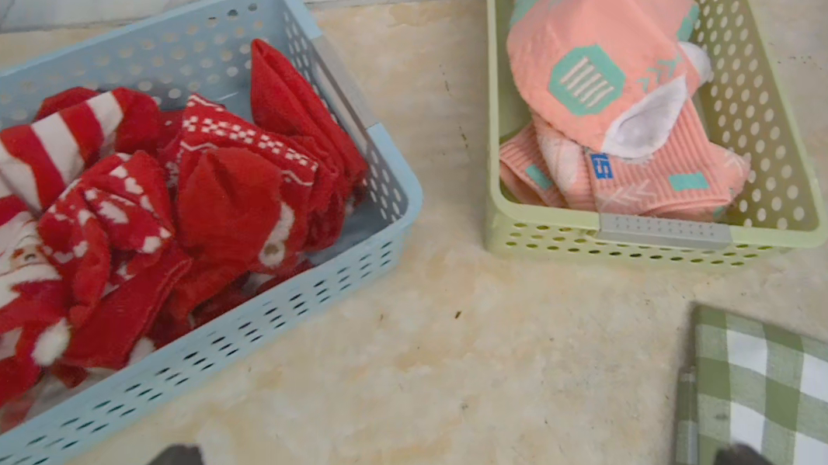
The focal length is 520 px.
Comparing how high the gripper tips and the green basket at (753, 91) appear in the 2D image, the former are lower.
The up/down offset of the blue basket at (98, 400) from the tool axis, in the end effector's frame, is 12 centimetres down.
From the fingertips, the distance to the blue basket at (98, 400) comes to 24 centimetres.
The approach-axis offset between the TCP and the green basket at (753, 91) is 31 centimetres.
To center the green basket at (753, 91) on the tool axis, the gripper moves 23 centimetres to the right and 4 centimetres down.
